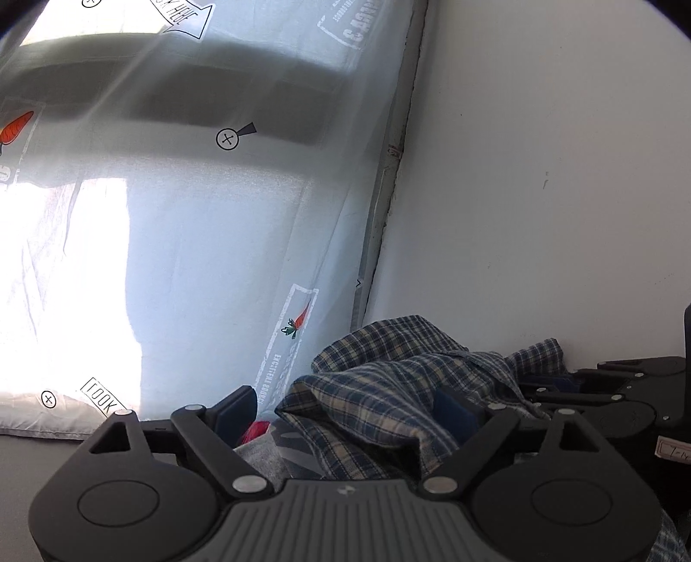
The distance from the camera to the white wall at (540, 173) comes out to 25.8 centimetres.
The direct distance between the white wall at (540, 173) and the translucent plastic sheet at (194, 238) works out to 39.3 centimetres.
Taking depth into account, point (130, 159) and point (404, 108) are 38.6 centimetres apart.
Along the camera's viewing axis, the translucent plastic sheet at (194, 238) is 35.3 centimetres out.
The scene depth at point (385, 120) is 40.1 centimetres.
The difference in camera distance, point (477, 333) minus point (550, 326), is 7.9 centimetres.
